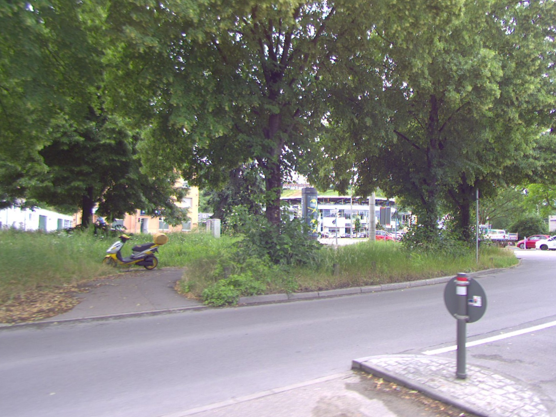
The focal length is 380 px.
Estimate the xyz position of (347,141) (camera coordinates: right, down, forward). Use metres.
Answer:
(2.77, -2.55, 15.00)

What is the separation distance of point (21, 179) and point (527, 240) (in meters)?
42.8

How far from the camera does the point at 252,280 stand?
845 cm

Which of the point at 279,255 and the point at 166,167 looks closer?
the point at 279,255

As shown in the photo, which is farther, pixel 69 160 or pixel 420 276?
pixel 69 160

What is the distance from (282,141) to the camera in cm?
1108

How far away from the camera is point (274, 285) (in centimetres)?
873

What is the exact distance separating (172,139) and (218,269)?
5.31 m

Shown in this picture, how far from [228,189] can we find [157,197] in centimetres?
612

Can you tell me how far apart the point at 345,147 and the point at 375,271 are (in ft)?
26.1

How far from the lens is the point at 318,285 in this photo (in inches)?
363

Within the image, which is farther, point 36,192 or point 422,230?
point 36,192

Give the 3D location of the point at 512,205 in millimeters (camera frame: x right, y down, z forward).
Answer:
(36442, -473, 57820)

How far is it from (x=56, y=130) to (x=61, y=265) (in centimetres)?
844

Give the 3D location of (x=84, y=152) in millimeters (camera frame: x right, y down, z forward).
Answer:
(-8879, -2445, 17861)

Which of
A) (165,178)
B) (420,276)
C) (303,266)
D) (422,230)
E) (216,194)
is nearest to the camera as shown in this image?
(303,266)

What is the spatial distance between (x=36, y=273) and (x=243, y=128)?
6.06 metres

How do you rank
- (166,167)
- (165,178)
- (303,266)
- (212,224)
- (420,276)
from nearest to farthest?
1. (303,266)
2. (420,276)
3. (166,167)
4. (165,178)
5. (212,224)

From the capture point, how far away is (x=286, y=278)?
8971 mm

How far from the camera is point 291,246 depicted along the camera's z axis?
10481mm

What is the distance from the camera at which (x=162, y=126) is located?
1056cm

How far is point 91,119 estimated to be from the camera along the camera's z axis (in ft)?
59.1

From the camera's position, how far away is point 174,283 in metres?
9.39
